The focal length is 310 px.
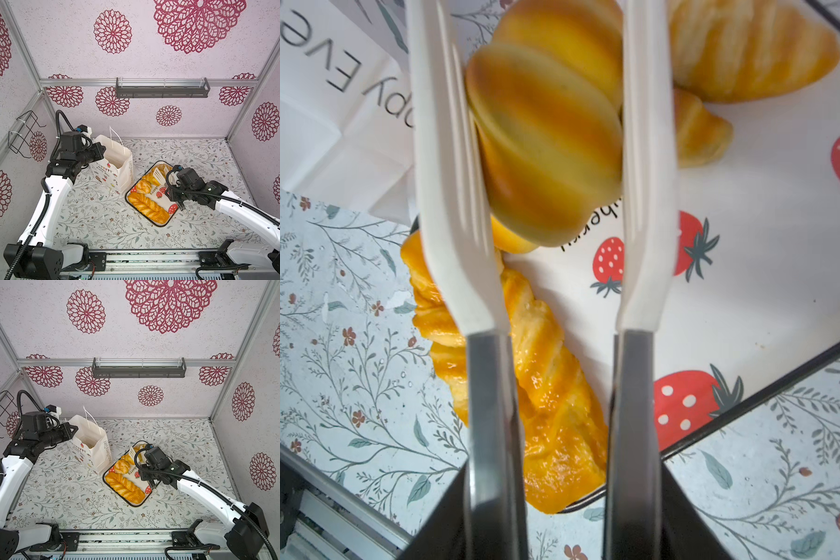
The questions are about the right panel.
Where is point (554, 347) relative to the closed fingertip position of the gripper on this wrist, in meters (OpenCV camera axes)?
(-0.004, -0.004, 0.129)

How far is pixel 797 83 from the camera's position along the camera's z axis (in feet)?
0.63

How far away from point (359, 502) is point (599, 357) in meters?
0.28

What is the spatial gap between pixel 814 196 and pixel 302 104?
0.32 meters

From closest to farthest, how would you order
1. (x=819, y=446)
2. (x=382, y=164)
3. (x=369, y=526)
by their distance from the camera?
1. (x=819, y=446)
2. (x=382, y=164)
3. (x=369, y=526)

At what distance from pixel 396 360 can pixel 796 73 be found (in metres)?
0.38

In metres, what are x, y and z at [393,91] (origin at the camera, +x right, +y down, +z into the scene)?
(-0.109, -0.116, 0.204)

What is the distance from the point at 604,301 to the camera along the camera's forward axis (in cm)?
24.4

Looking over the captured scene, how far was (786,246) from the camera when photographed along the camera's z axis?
0.679ft

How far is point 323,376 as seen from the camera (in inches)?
13.39

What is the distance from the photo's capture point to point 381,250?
1.070 ft

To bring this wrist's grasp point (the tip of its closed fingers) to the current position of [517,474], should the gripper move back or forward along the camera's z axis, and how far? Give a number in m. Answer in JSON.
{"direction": "back", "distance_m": 0.033}

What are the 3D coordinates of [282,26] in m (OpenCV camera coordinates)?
(-0.135, -0.116, 0.152)

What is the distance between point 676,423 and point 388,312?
0.28m

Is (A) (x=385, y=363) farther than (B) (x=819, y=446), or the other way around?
(A) (x=385, y=363)

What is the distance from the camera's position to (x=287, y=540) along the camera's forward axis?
33.4cm

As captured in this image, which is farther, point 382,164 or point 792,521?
point 382,164

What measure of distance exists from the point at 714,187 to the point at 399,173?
24.8 centimetres

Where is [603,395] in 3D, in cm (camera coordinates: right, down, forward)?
(3.3, 8.2, 24.0)

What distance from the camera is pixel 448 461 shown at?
284 millimetres

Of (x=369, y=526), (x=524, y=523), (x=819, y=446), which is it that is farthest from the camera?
(x=369, y=526)

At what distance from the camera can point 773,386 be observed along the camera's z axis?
0.19 meters

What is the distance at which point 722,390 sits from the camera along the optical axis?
210 millimetres

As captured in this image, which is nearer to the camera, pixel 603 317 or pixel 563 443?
pixel 563 443

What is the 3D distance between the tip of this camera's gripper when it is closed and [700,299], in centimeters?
16.5

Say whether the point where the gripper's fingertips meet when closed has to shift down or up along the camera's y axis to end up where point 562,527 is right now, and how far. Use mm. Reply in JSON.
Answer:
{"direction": "down", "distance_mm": 132}

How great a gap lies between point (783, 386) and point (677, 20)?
0.23m
